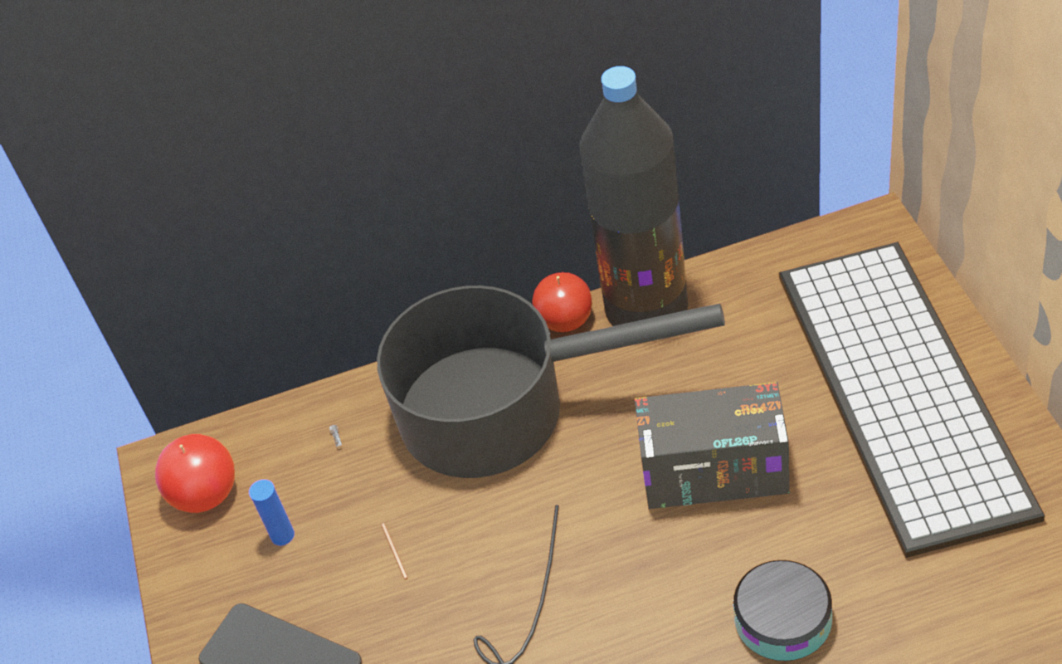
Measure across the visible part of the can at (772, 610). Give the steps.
Physical size ≈ 8.3 cm
Edge pixels: (733, 610), (831, 610)
Apparent size = 831 - 733 = 98 px
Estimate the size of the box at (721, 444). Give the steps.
Physical size ≈ 13.3 cm
Edge pixels: (640, 454), (788, 437)
Apparent size = sqrt((788 - 640)^2 + (454 - 437)^2) = 149 px
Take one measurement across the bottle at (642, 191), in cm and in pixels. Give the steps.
Physical size ≈ 8.6 cm
Edge pixels: (587, 200), (677, 187)
Apparent size = sqrt((677 - 587)^2 + (200 - 187)^2) = 91 px
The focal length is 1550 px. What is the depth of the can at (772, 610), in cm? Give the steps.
Distance = focal length * physical size / apparent size = 1550 * 8.3 / 98 = 131.3 cm
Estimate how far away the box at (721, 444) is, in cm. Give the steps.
Distance = focal length * physical size / apparent size = 1550 * 13.3 / 149 = 138.4 cm
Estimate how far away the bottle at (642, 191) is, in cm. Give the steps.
Distance = focal length * physical size / apparent size = 1550 * 8.6 / 91 = 146.5 cm
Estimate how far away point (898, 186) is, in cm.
166.6
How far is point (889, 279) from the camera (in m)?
1.582
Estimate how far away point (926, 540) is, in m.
1.382
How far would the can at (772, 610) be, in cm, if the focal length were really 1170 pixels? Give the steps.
Distance = focal length * physical size / apparent size = 1170 * 8.3 / 98 = 99.1 cm
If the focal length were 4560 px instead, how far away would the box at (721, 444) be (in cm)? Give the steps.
Distance = focal length * physical size / apparent size = 4560 * 13.3 / 149 = 407.0 cm
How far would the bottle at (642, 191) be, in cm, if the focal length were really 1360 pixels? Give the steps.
Distance = focal length * physical size / apparent size = 1360 * 8.6 / 91 = 128.5 cm
